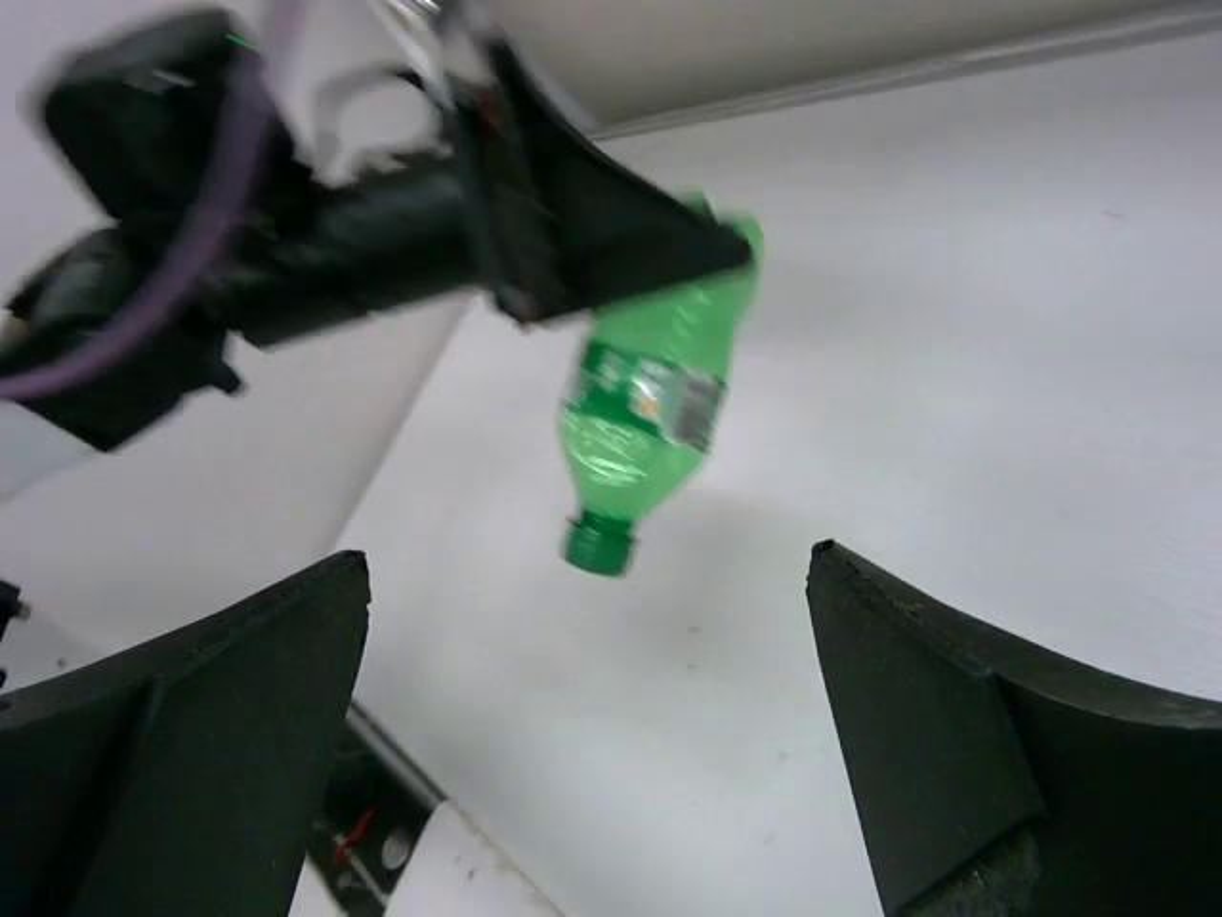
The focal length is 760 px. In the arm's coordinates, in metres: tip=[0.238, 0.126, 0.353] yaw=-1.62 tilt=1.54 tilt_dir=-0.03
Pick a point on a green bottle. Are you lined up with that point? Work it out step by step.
Green bottle: pixel (638, 419)
Where the gripper would land if it went straight down: (1016, 841)
Error right in the image ≈ -0.044 m
Error up in the image ≈ 0.118 m
Image right, in the arm's axes = (cos(yaw), sin(yaw)) = (cos(-1.62), sin(-1.62)) = (-0.049, -0.999)
Image up, in the arm's axes = (-sin(yaw), cos(yaw)) = (0.999, -0.049)
Move = error right * image right + error up * image up = -0.044 * (-0.049, -0.999) + 0.118 * (0.999, -0.049) = (0.120, 0.038) m
New position = tip + move = (0.238, 0.126) + (0.120, 0.038) = (0.358, 0.164) m
Distance to move = sqrt(0.120^2 + 0.038^2) = 0.126 m
Lined up (within 0.02 m)? 0.126 >= 0.02, so no
